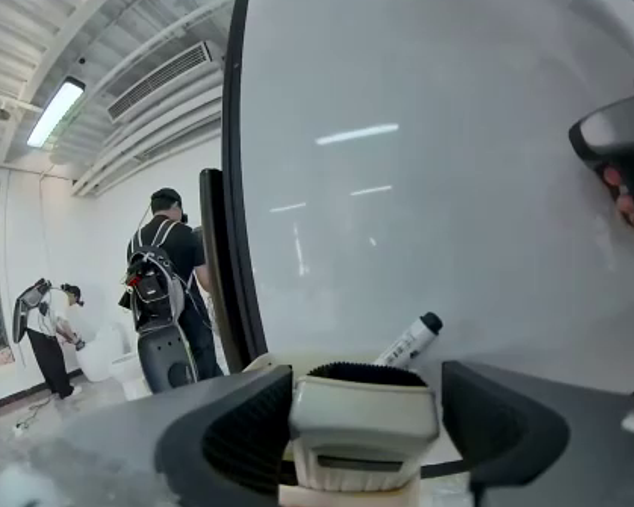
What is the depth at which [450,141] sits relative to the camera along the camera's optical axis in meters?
0.162

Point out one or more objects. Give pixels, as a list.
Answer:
- black-capped white marker [409,341]

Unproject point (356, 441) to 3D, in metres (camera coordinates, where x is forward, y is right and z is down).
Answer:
(0.082, 0.014, 0.081)

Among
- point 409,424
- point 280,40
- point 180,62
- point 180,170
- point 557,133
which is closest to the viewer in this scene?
point 409,424

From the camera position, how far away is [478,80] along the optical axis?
0.149m

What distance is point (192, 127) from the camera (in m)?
1.948

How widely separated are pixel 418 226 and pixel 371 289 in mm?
65

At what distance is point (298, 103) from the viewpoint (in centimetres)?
18.8

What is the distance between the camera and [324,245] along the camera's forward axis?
189 millimetres

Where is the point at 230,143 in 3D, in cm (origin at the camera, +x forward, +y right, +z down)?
(19.6, -8.2, -10.0)

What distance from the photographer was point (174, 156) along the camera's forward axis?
214.9cm

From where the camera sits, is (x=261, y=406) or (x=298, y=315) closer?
(x=261, y=406)

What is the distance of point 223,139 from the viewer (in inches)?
7.78

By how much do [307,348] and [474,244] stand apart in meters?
0.168

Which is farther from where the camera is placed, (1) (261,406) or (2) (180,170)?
(2) (180,170)

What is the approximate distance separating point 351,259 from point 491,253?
0.120 metres

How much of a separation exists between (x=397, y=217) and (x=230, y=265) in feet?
0.481

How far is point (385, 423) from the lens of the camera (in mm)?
77
